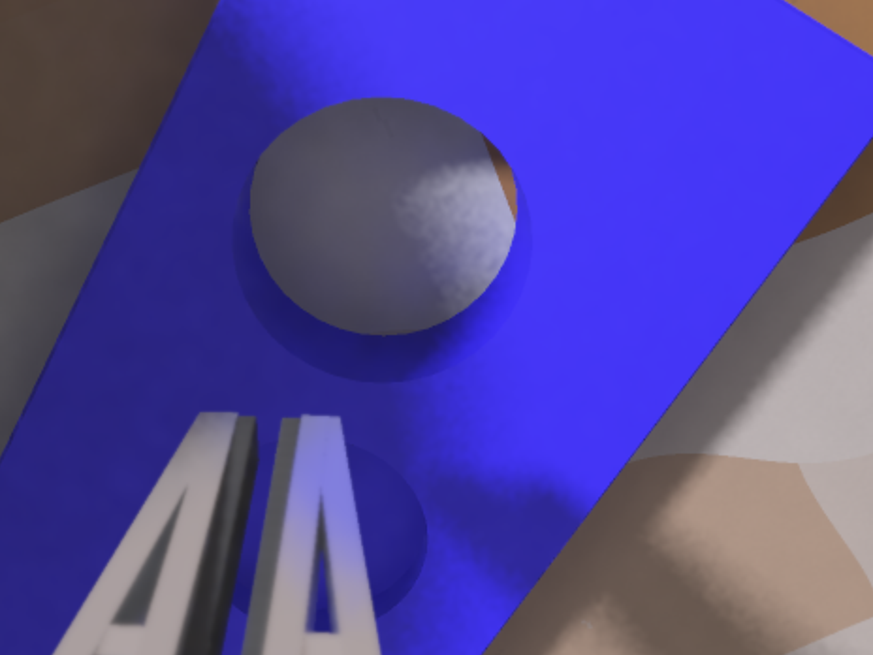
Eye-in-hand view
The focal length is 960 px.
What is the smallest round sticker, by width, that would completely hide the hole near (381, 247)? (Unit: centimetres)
3.4 cm
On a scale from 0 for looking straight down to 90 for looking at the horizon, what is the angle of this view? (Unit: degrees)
23 deg
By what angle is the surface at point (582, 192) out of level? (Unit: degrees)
0 deg
